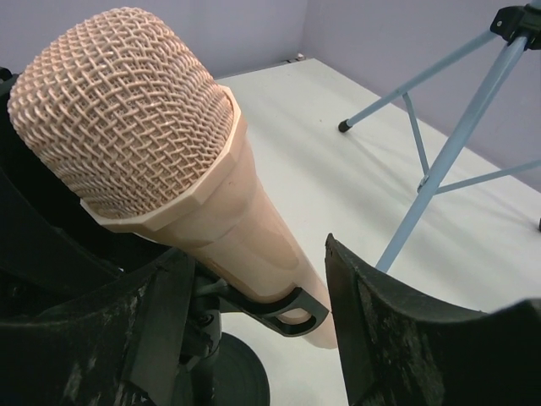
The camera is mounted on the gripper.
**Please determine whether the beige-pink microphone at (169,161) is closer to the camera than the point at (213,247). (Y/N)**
Y.

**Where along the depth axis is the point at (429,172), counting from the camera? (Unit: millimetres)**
It's about 336 mm away.

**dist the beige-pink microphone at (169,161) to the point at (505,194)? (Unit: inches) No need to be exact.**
The distance is about 25 in.

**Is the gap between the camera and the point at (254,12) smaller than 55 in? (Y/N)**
Y.

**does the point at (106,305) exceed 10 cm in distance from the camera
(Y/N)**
N.

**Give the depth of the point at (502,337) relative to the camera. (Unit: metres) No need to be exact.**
It's 0.04 m away.

